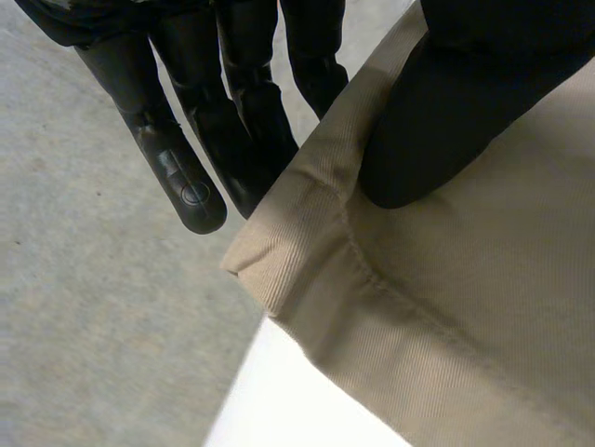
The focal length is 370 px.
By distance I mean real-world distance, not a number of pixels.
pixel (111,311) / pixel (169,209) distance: 19 cm.
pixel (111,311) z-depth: 58 cm.
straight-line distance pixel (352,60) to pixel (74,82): 46 cm.
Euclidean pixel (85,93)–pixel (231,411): 50 cm.
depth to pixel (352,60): 68 cm.
